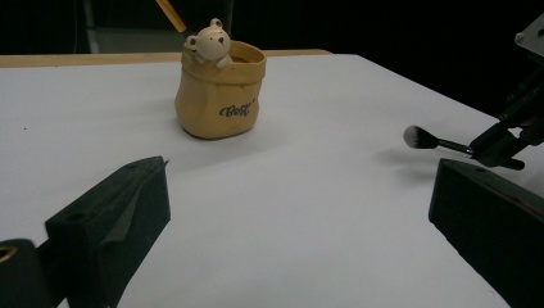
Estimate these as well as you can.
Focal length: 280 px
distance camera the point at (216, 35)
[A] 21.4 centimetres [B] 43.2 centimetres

[A] 21.4 centimetres

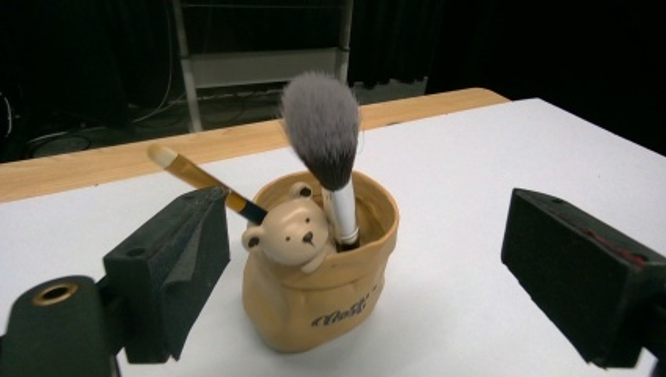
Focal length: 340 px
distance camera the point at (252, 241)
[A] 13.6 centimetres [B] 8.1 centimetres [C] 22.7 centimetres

[A] 13.6 centimetres

